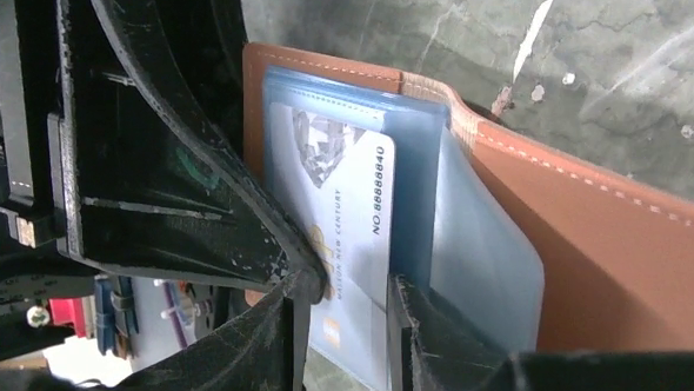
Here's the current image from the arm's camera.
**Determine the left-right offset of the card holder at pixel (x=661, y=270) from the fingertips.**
Right by 59 mm

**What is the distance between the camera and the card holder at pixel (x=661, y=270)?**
92 mm

